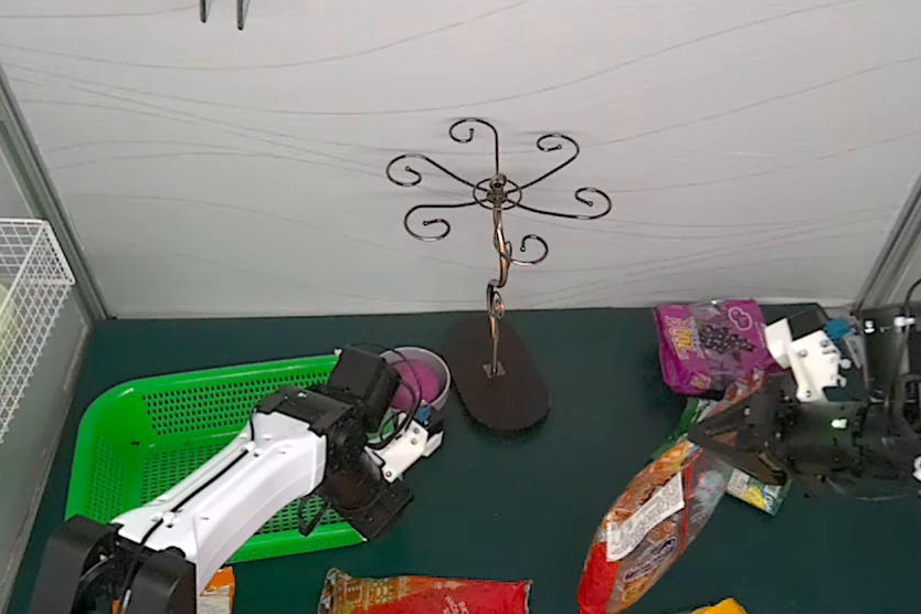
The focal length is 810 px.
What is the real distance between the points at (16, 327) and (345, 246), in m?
0.54
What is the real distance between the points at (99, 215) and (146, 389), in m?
0.28
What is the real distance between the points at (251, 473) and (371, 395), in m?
0.20
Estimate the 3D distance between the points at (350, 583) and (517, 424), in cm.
31.4
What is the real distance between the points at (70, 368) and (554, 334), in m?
0.73
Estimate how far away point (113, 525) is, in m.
0.51
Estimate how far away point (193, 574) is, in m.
0.49
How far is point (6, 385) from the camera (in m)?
0.70
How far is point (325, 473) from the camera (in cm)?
65.6
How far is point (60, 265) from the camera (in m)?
0.81
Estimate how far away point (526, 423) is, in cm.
108.6
